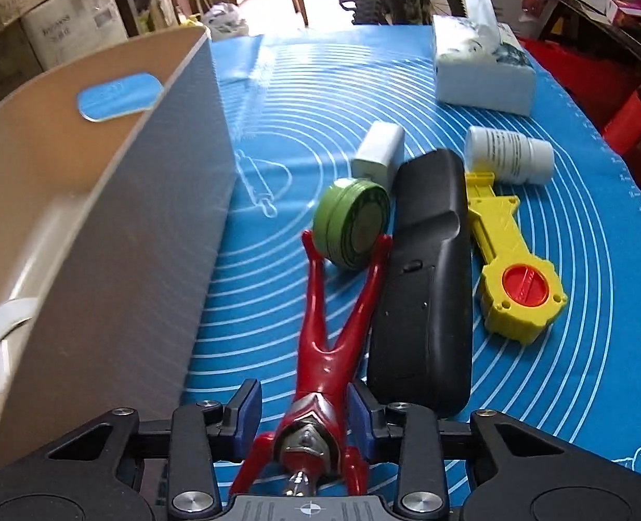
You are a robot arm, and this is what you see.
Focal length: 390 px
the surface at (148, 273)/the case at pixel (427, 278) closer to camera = surface at (148, 273)
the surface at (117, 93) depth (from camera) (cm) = 44.6
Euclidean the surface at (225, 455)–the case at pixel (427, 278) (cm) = 12.3
